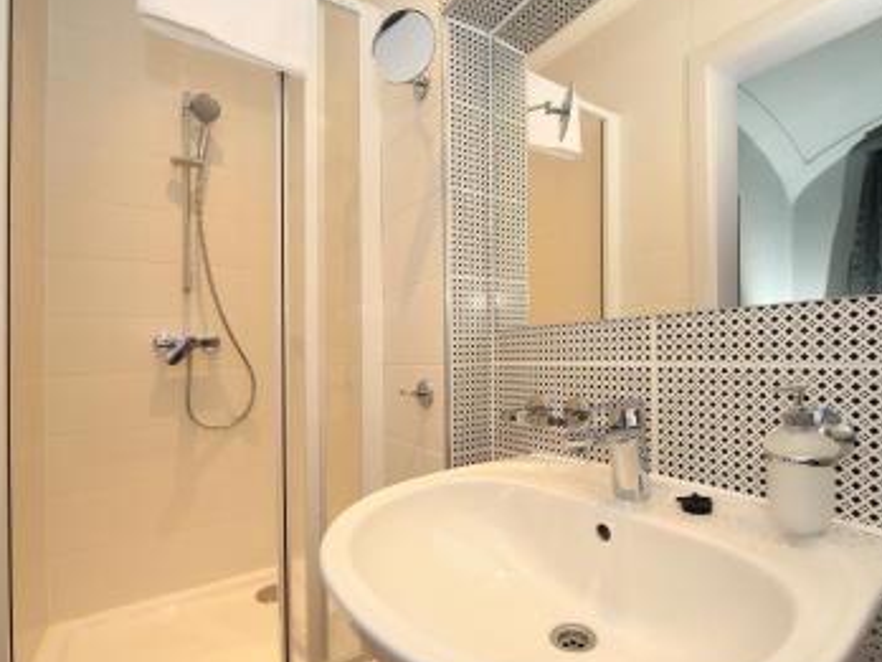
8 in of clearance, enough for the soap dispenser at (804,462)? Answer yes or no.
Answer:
Yes
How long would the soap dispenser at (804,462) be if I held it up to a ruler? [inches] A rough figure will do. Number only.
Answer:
6
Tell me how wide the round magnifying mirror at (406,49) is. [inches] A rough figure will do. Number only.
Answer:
7
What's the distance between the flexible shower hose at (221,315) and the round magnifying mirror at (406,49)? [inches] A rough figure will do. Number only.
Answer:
44
